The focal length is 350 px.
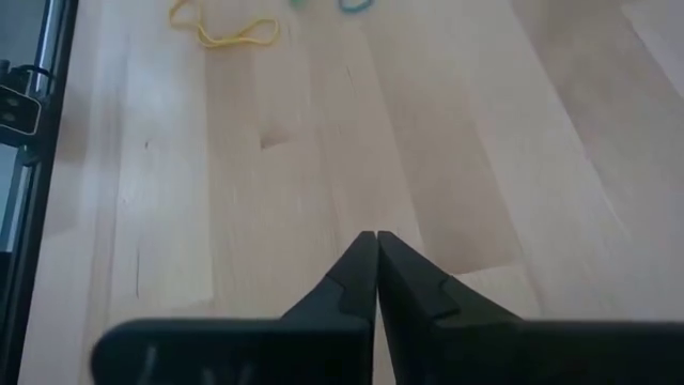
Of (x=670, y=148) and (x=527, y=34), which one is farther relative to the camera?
(x=527, y=34)

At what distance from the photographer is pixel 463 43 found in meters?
0.221

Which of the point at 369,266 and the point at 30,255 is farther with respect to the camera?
the point at 30,255

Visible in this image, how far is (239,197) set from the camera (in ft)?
0.806

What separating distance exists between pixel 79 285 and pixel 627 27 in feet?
1.347

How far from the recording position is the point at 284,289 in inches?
8.36

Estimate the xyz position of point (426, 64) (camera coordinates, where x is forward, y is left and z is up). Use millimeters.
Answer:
(226, -57, 82)

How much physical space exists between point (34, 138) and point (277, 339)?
0.435 metres

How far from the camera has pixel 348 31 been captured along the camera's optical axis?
257 millimetres

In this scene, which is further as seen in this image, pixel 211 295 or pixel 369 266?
pixel 211 295

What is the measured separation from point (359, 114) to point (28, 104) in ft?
1.128

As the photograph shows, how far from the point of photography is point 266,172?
24.4 centimetres

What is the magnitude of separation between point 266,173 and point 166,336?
21.4cm

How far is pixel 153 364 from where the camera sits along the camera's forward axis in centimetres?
3.5

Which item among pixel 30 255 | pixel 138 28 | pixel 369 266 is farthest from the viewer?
pixel 138 28

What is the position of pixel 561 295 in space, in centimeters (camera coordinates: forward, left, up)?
(16.2, -10.4, -4.9)

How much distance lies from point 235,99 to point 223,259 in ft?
0.414

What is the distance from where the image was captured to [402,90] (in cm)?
22.6

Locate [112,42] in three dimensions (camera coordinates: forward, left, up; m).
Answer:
(0.369, 0.243, 0.160)

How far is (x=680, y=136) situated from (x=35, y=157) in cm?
49.9

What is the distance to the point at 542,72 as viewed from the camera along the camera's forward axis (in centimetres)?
19.8

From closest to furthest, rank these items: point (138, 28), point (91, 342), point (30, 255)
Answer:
point (91, 342) → point (30, 255) → point (138, 28)

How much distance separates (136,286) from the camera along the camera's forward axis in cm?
25.4
